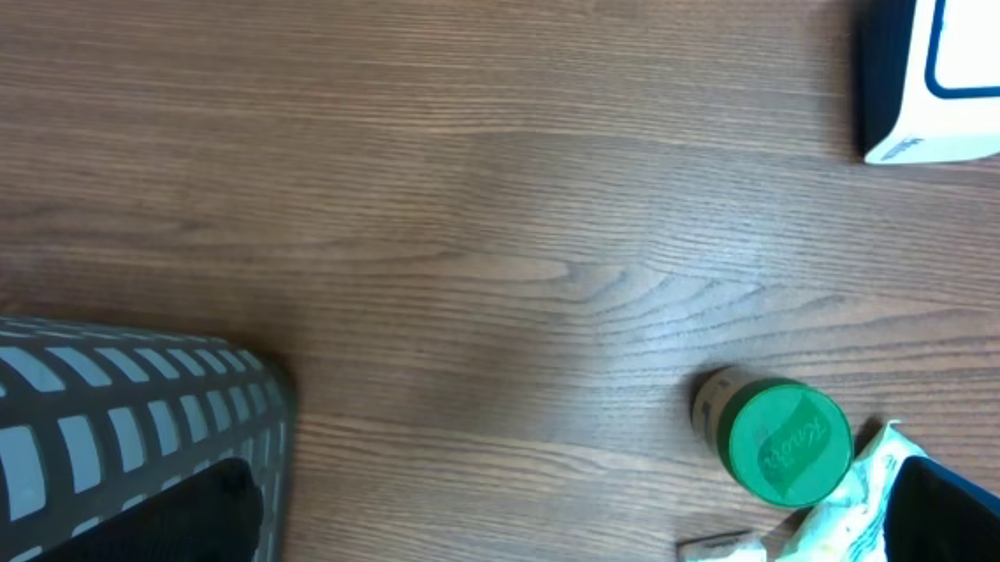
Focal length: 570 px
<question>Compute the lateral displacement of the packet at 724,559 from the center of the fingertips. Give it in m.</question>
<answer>right: 0.12 m</answer>
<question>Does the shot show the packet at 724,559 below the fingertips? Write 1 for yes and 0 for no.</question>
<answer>1</answer>
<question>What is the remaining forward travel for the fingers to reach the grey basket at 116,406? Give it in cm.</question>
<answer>approximately 9 cm</answer>
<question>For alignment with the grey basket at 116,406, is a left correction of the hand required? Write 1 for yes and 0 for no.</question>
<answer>1</answer>
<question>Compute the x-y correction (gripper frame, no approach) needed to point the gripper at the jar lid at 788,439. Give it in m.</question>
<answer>right: 0.13 m, down: 0.13 m</answer>
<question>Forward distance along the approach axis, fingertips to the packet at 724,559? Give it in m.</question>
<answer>approximately 0.17 m</answer>
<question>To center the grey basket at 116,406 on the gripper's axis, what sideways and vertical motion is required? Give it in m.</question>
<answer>left: 0.15 m, down: 0.05 m</answer>
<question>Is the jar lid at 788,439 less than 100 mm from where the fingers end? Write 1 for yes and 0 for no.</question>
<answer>0</answer>
